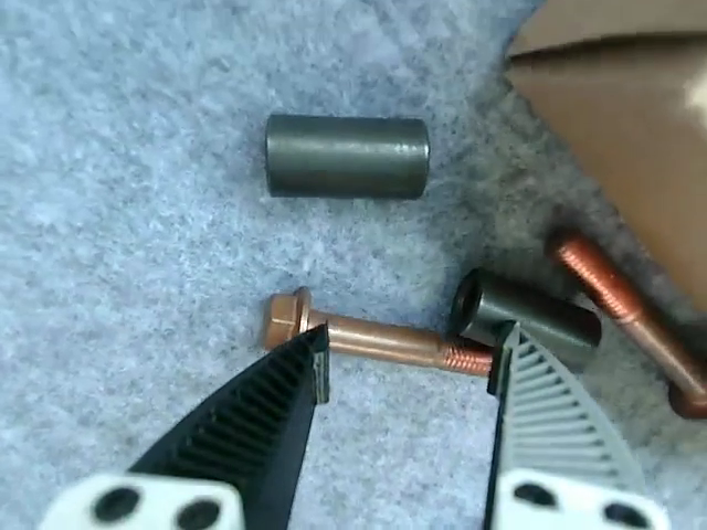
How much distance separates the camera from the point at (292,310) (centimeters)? 12.3 centimeters
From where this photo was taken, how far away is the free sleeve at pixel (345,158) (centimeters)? 10.2 centimeters
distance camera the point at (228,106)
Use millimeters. 110 millimeters
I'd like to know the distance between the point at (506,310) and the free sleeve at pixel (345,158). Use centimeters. 5.4 centimeters
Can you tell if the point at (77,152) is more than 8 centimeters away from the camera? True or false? true
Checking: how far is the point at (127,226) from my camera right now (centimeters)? 11.7 centimeters
